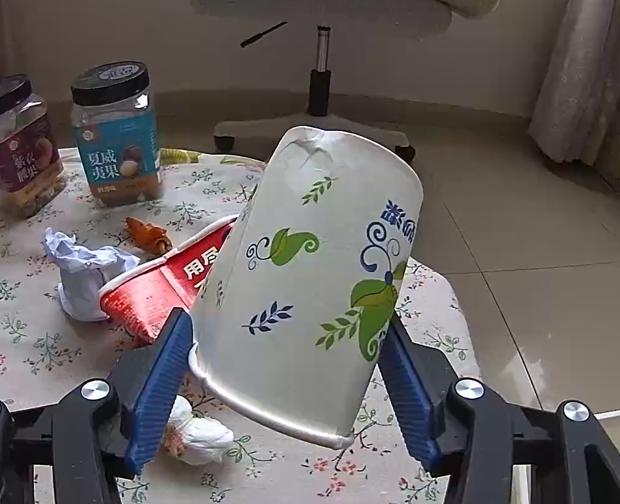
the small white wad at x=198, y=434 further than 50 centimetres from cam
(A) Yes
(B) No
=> B
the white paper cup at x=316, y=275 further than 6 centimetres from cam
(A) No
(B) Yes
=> B
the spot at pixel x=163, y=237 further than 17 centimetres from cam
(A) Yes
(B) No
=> A
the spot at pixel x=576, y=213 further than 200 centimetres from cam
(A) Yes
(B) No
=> B
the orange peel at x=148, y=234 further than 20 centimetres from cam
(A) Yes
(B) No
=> A
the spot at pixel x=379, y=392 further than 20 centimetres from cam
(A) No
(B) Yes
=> B
